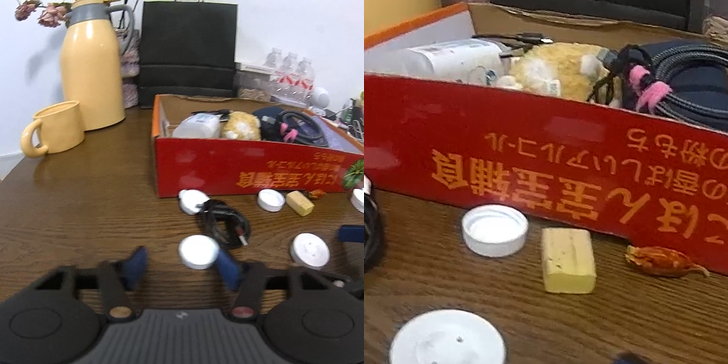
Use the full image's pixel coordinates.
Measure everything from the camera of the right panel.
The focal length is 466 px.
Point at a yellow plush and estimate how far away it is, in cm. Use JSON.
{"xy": [552, 70], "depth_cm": 25.8}
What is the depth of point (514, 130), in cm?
20.0
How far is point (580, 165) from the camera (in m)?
0.199
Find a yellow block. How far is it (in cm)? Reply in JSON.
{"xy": [568, 260], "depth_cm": 19.5}
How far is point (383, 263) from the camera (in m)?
0.211
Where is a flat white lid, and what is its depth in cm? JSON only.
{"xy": [448, 359], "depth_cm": 15.8}
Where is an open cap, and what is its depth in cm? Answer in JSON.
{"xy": [494, 231], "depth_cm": 21.5}
